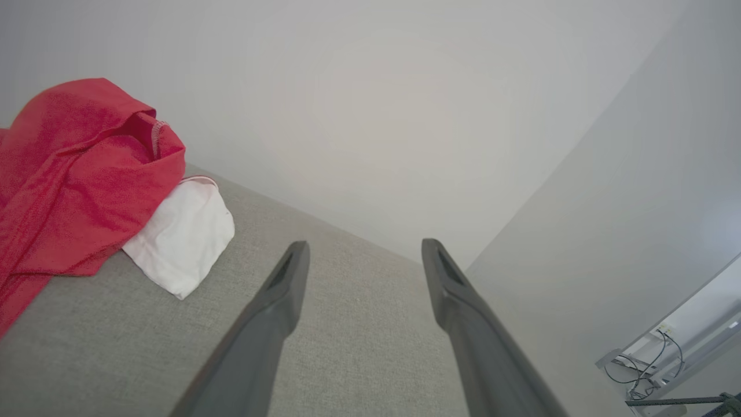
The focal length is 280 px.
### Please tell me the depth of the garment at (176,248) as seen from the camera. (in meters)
Approximately 0.244 m.

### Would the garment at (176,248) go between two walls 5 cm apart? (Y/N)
N.

